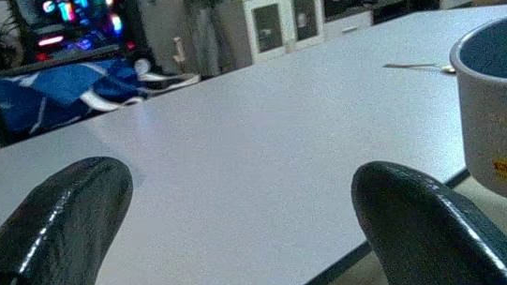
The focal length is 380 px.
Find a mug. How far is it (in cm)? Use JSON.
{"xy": [489, 138], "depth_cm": 22.4}
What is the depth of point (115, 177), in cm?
9.5
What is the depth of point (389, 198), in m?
0.086
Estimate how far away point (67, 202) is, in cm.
7.1
